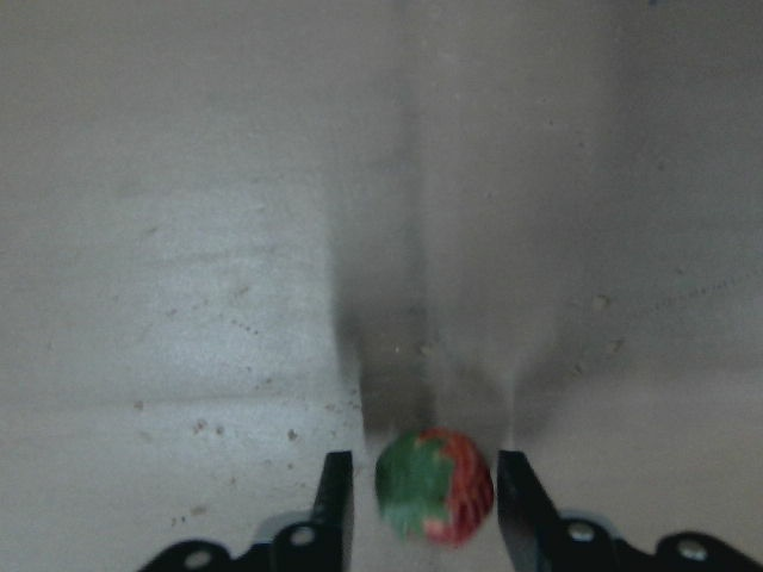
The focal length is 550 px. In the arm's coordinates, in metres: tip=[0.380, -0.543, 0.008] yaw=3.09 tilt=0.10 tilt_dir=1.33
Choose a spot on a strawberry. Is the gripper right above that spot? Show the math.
Strawberry: at (433, 473)
Spot straight below the gripper: (425, 486)
Offset right in the picture ≈ 0.002 m
Offset up in the picture ≈ 0.013 m
Picture right, in the arm's axes = (cos(yaw), sin(yaw)) = (cos(3.09), sin(3.09)) = (-0.999, 0.052)
Picture up, in the arm's axes = (-sin(yaw), cos(yaw)) = (-0.052, -0.999)
Move = offset right × picture right + offset up × picture up = 0.002 × (-0.999, 0.052) + 0.013 × (-0.052, -0.999) = (-0.003, -0.013) m
New position = tip + move = (0.380, -0.543) + (-0.003, -0.013) = (0.377, -0.556) m
Length of the move = √((-0.003)² + (-0.013)²) = 0.013 m
Lined up (within 0.02 m)? 0.013 < 0.02, so yes
